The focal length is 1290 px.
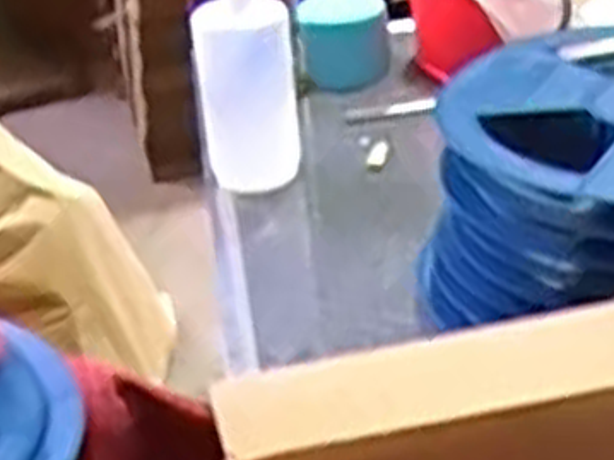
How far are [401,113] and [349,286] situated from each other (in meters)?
0.310

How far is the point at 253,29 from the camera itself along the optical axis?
1.228 metres

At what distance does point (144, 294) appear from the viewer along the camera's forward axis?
1.785 metres

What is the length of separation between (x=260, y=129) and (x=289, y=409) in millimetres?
547

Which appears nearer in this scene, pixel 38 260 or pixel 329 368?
pixel 329 368

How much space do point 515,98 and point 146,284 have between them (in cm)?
89.9

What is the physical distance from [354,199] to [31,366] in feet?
1.491

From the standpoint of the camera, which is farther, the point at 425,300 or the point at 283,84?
the point at 283,84

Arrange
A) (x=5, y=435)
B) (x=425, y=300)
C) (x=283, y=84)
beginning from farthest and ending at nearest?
1. (x=283, y=84)
2. (x=425, y=300)
3. (x=5, y=435)

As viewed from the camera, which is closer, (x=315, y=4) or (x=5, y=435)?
(x=5, y=435)

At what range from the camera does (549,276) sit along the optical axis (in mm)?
915

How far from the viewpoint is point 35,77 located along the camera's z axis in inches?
100.45

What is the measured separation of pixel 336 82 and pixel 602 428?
3.164 feet

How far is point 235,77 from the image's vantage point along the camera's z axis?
49.18 inches

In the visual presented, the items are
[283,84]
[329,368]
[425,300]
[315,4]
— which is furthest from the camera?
[315,4]

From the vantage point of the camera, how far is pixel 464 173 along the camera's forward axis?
1.016 meters

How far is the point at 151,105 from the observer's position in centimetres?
241.3

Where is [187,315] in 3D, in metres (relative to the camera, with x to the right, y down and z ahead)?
(-0.193, 0.138, 2.076)

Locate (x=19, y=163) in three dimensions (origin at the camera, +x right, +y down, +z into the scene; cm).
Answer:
(-33.7, -7.8, 150.9)

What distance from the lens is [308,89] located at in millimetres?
1469

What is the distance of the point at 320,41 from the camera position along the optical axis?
148.5cm

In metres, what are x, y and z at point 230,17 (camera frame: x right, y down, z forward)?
(-0.074, -0.204, 1.236)

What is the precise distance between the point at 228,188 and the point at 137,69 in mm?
1299
